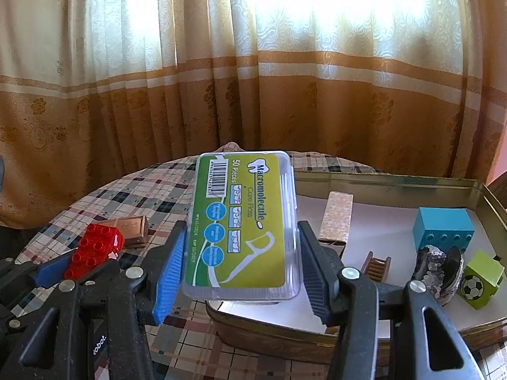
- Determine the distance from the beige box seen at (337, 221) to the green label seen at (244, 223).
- 12.1 cm
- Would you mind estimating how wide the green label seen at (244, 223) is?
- 4.2 cm
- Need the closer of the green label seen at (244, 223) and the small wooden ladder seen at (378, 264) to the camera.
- the green label
